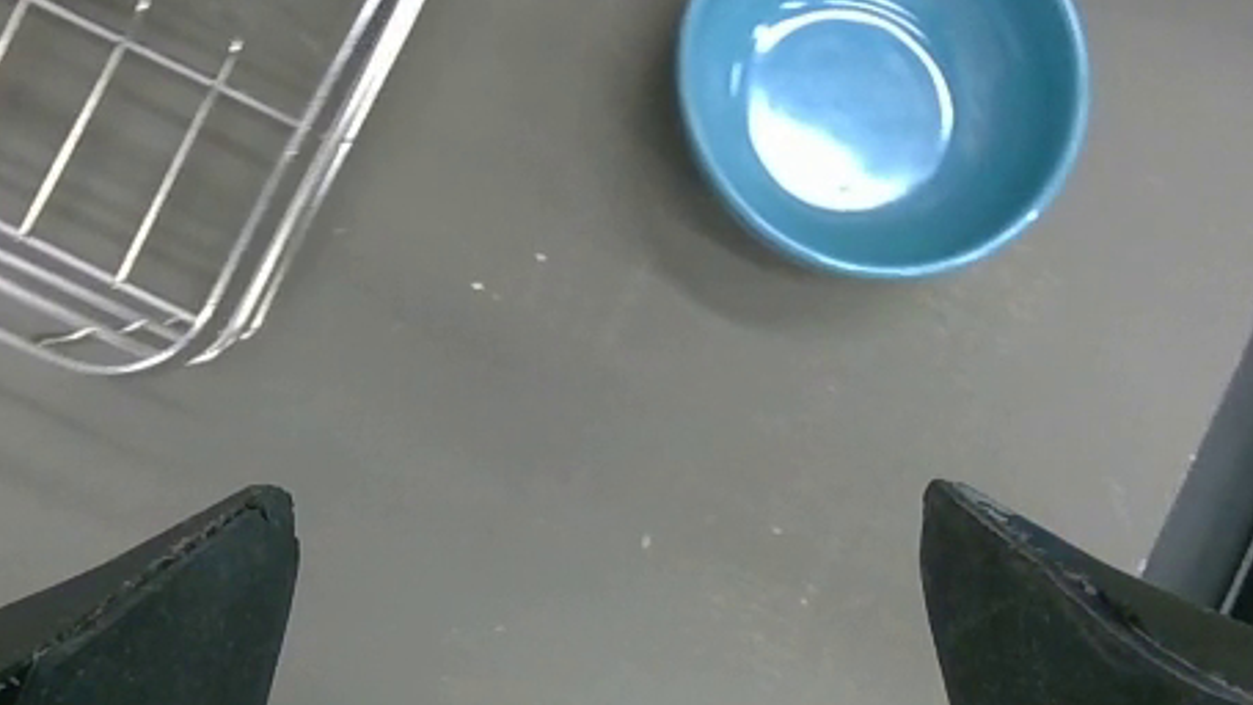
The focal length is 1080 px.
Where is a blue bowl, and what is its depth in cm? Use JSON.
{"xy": [885, 56], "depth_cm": 33.3}
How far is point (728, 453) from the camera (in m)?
0.330
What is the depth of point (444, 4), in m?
0.334
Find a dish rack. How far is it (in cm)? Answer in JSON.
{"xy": [81, 150], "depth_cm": 32.4}
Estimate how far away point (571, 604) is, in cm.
32.3
